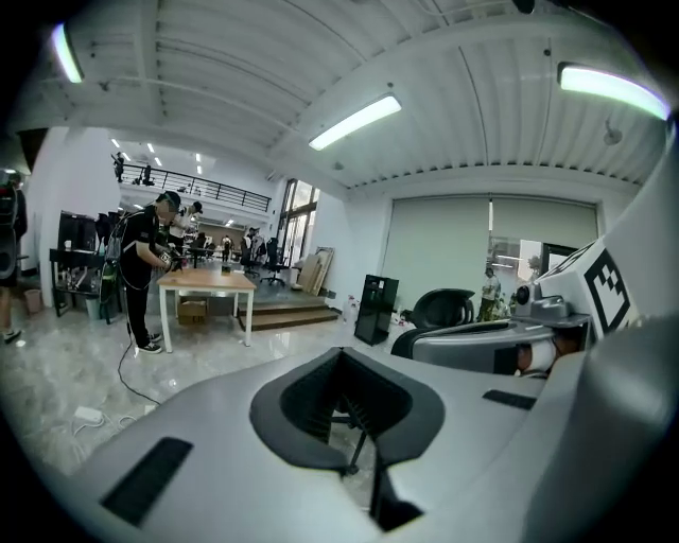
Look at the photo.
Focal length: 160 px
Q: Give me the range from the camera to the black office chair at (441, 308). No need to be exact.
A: About 0.5 m.
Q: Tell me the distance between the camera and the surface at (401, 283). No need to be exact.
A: It's 2.8 m away.
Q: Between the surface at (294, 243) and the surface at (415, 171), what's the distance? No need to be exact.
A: Roughly 4.6 m.
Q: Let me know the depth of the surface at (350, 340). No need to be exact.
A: 2.4 m.
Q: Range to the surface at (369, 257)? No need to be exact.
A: The camera is 3.1 m from the surface at (369, 257).
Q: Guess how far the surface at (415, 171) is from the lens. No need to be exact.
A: Approximately 2.3 m.
